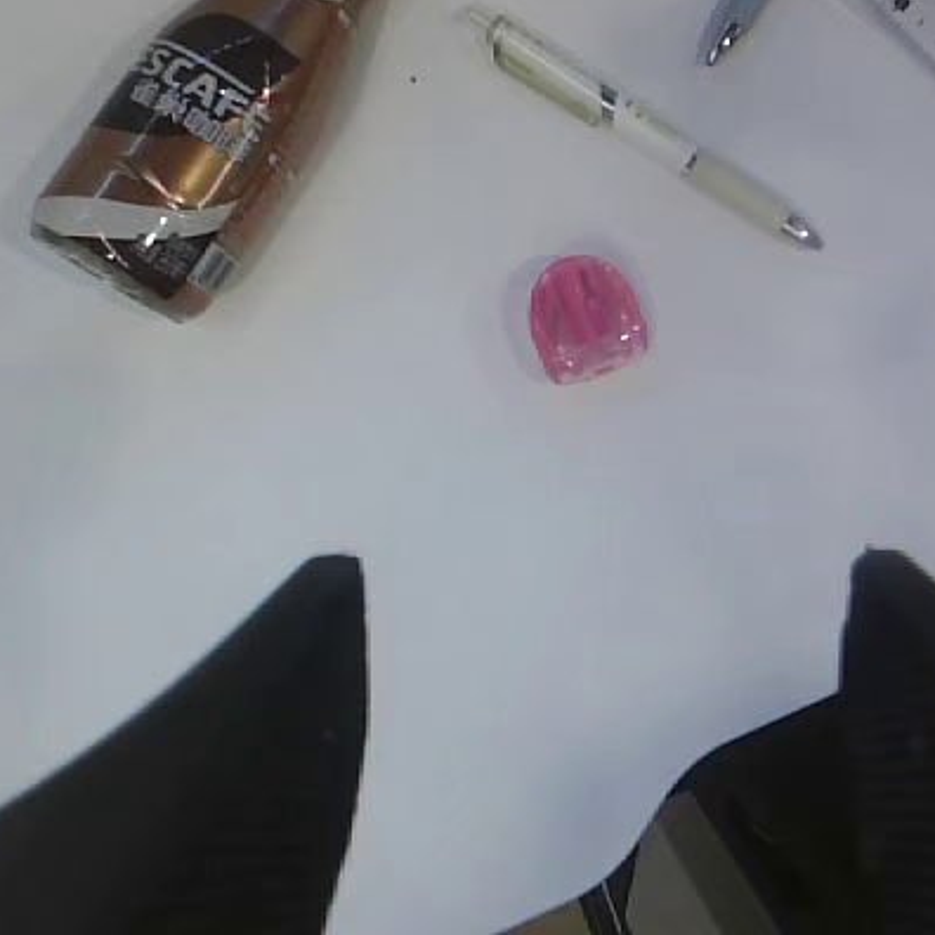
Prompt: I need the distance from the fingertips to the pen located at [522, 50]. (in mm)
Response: 313 mm

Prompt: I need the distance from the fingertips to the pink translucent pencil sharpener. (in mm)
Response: 269 mm

